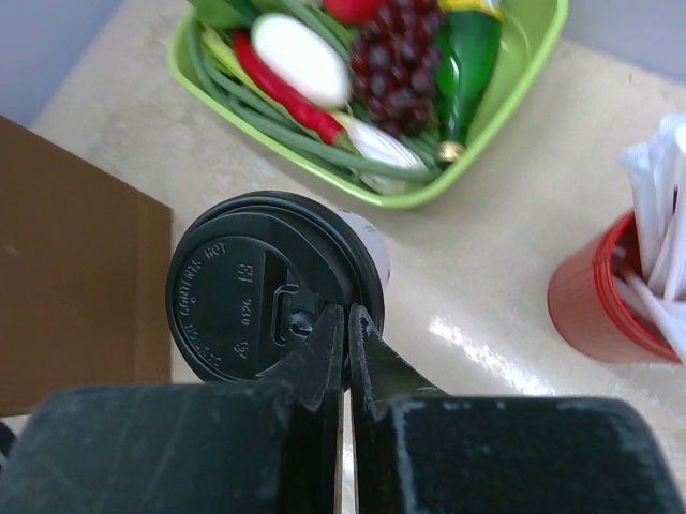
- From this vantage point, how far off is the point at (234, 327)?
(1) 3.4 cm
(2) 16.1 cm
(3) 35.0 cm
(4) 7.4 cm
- (2) 16.1 cm
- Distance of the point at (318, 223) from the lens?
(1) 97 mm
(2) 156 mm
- (2) 156 mm
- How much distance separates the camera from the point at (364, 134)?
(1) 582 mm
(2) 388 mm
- (2) 388 mm
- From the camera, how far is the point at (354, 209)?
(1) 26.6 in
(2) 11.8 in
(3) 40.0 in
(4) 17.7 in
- (4) 17.7 in
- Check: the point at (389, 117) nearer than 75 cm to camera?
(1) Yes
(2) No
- (1) Yes
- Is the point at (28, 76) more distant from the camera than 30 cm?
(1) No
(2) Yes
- (2) Yes
